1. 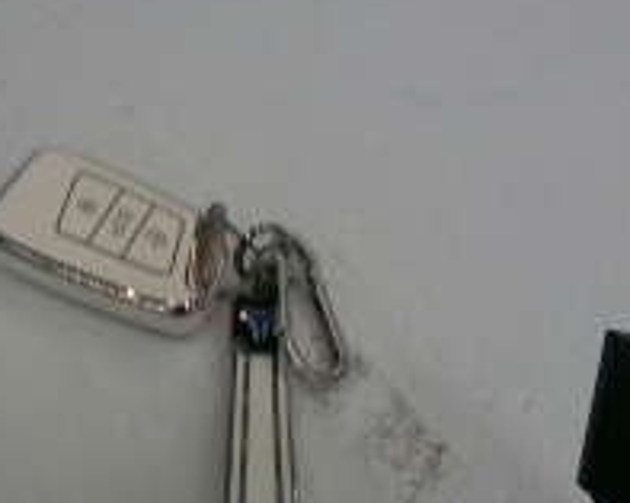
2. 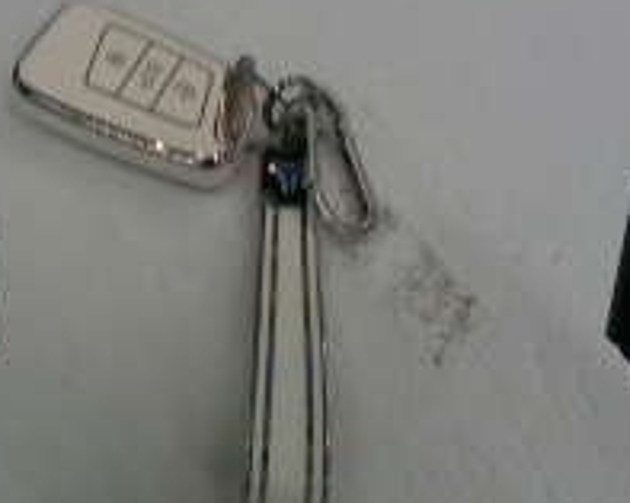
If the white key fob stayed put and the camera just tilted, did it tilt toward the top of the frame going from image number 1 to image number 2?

No

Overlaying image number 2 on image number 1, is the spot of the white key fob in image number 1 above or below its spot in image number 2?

Below

